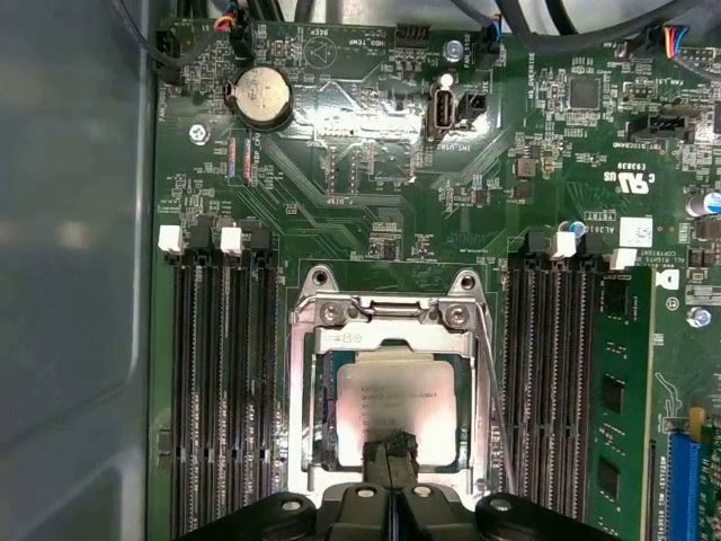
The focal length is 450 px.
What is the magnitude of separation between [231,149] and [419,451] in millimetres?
130

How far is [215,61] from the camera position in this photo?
0.17 m

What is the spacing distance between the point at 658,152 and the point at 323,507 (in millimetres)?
177

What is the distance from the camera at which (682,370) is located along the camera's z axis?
0.17 meters

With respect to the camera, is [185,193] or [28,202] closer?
[28,202]

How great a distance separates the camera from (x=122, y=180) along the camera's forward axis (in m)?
0.15

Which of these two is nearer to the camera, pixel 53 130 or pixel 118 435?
pixel 53 130

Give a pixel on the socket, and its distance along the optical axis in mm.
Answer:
(394,327), 164 mm

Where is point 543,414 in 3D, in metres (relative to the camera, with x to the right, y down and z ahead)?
(0.071, 0.053, 0.170)

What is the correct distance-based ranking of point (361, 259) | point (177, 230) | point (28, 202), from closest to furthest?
1. point (28, 202)
2. point (177, 230)
3. point (361, 259)

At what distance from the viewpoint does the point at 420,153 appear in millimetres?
170

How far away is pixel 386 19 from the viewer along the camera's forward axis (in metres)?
0.18

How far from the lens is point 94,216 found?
132 millimetres

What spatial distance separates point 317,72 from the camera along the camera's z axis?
16.8 cm

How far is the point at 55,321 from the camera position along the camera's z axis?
0.12 metres

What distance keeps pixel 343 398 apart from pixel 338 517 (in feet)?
0.22

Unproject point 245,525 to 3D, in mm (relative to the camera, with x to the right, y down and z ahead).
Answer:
(-23, 51, 91)

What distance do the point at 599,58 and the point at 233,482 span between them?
216 mm
